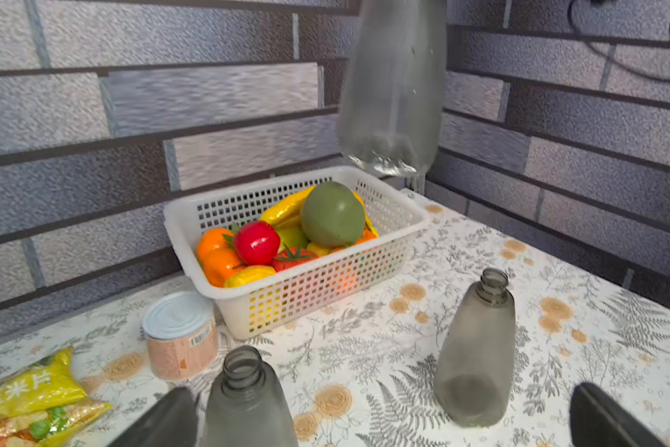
(1) How long do you think the bottle at (472, 378) is? Tell me briefly.
Solution: 164 millimeters.
(2) I'm curious how wide the bottle at (472, 378) is. Tell me briefly.
Solution: roughly 69 millimeters
